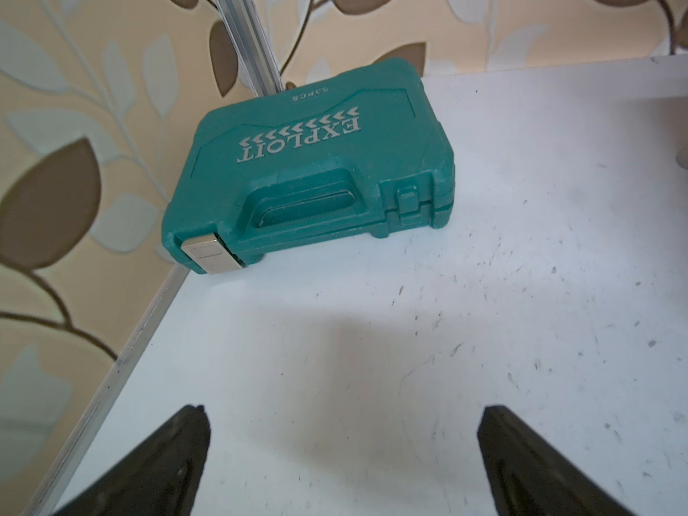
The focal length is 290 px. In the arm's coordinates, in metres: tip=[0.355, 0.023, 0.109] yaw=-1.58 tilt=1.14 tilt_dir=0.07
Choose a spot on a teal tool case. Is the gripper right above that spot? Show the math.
Teal tool case: at (312, 178)
Going straight down, the gripper lands at: (374, 455)
Offset right in the picture ≈ -0.033 m
Offset up in the picture ≈ 0.177 m
Picture right, in the arm's axes = (cos(yaw), sin(yaw)) = (cos(-1.58), sin(-1.58)) = (-0.009, -1.000)
Picture up, in the arm's axes = (-sin(yaw), cos(yaw)) = (1.000, -0.009)
Move = offset right × picture right + offset up × picture up = -0.033 × (-0.009, -1.000) + 0.177 × (1.000, -0.009) = (0.177, 0.031) m
Goal = tip + move = (0.355, 0.023) + (0.177, 0.031) = (0.532, 0.054) m
Length of the move = √(0.177² + 0.031²) = 0.180 m
Lined up (within 0.02 m)? 0.180 ≥ 0.02, so no
